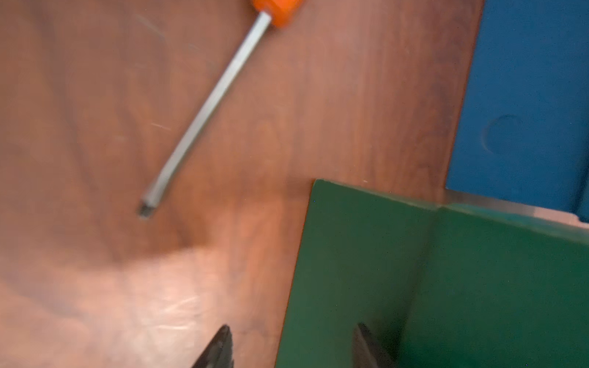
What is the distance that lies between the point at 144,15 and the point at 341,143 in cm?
10.9

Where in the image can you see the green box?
(500, 309)

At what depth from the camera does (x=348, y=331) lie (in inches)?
4.23

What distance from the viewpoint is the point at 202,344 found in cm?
13.2

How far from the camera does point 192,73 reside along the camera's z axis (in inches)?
4.26

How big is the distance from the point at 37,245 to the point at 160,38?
89 millimetres

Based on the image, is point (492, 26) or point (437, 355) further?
point (492, 26)

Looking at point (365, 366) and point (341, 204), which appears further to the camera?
point (341, 204)

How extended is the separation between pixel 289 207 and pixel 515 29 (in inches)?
7.93

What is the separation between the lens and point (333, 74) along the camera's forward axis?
0.461 feet

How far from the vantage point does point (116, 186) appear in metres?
0.102

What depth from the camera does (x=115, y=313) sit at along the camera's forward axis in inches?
4.33

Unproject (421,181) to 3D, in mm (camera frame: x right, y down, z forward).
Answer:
(100, -1, 194)

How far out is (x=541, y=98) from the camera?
0.166 m

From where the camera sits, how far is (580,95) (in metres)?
0.152

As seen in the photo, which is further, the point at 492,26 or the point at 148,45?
the point at 492,26

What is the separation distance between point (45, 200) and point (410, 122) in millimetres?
200

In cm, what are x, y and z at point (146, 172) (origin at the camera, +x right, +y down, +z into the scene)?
(-6.4, -0.5, 10.7)
